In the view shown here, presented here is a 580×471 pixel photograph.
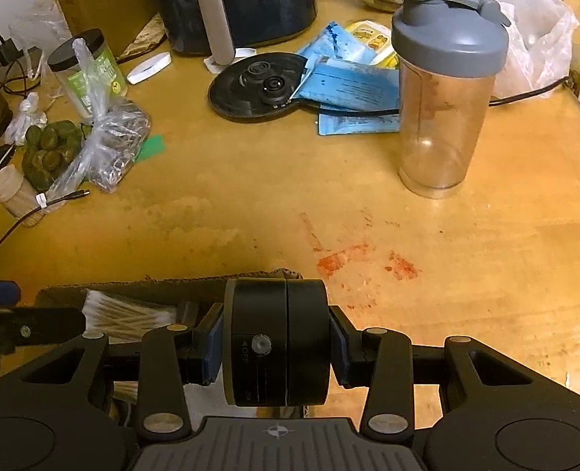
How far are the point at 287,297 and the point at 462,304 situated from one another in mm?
197

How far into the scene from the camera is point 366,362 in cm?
9.3

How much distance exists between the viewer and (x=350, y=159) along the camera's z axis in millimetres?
350

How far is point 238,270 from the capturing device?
0.328 metres

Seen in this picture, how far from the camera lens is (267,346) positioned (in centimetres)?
11.4

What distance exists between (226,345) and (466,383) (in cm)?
7.2

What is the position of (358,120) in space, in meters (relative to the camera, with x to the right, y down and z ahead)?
(0.069, -0.114, 0.369)

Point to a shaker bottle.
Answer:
(444, 90)

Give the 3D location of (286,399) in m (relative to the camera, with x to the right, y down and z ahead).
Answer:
(-0.001, 0.054, 0.120)

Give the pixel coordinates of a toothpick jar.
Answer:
(12, 193)

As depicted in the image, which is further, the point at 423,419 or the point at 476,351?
the point at 423,419

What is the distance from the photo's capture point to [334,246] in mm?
313

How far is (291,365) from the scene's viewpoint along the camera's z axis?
11.6cm

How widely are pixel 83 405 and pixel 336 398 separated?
214mm

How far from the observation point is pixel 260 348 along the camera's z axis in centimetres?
11.4

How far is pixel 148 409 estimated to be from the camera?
0.061 m

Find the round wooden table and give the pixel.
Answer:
(460, 254)

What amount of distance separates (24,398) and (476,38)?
27.7 centimetres

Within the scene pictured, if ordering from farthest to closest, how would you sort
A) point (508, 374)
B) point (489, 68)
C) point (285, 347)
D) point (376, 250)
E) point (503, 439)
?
point (376, 250), point (489, 68), point (285, 347), point (508, 374), point (503, 439)

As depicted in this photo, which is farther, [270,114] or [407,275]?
[270,114]
